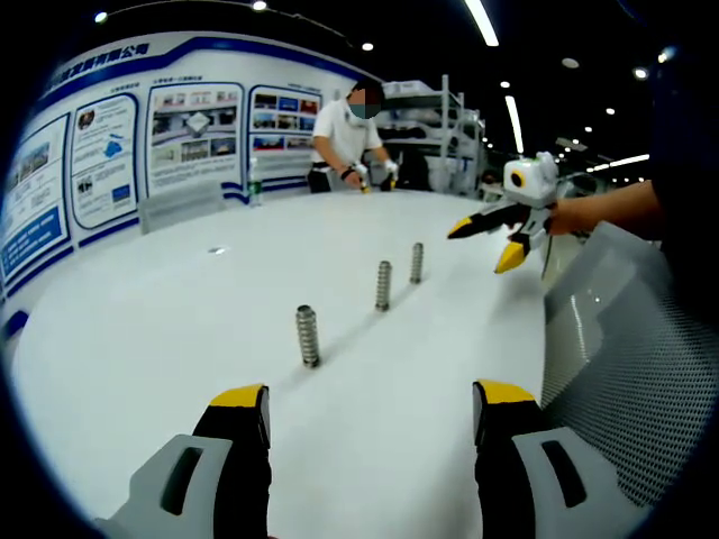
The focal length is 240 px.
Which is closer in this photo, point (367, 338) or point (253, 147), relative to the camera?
point (367, 338)

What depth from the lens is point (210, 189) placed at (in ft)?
2.81

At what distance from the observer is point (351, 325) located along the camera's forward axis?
0.820 ft

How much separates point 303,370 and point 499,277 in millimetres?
344

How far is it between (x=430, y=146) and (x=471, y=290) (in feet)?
7.79

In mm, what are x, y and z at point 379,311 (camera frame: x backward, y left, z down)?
(-275, -15, 42)

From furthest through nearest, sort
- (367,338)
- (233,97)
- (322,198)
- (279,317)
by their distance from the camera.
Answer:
1. (233,97)
2. (322,198)
3. (279,317)
4. (367,338)

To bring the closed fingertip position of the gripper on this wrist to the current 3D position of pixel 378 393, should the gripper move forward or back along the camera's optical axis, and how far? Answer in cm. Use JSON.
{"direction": "forward", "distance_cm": 5.5}

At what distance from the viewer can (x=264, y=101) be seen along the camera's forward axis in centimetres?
171.5

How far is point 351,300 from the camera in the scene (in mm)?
294

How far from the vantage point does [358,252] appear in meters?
0.45

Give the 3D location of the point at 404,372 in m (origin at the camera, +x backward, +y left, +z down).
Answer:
(-0.192, -0.034, 0.083)

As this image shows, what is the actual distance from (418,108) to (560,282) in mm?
2873

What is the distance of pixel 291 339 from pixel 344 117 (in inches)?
58.80

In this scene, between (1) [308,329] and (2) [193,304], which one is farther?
(2) [193,304]

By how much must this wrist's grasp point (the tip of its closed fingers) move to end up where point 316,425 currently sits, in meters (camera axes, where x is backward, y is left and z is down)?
(-0.026, 0.039, 0.047)

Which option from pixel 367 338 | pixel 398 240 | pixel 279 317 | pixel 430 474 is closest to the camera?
pixel 430 474

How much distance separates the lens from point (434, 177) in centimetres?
215.2

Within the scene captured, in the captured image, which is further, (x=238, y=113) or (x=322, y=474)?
(x=238, y=113)

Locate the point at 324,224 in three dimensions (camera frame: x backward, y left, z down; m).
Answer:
(-0.646, 0.117, -0.144)

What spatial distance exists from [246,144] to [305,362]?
2329 millimetres

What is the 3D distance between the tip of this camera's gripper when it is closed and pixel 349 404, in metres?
0.06

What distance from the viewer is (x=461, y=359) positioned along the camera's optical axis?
203mm

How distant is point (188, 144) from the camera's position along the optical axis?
133.9 cm

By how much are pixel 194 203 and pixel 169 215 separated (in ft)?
0.44

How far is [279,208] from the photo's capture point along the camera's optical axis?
884mm

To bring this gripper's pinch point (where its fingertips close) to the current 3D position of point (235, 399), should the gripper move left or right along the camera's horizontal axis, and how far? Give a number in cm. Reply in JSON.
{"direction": "left", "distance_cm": 6.1}
